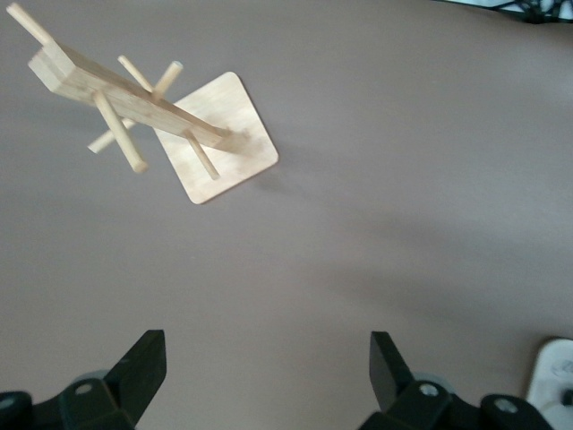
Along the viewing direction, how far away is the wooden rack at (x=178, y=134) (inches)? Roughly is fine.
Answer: 17
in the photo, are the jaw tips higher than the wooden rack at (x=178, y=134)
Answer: no
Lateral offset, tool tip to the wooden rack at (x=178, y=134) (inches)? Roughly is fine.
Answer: left 5
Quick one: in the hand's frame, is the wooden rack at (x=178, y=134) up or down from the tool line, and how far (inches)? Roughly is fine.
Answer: up 6
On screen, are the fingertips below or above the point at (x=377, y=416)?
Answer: above
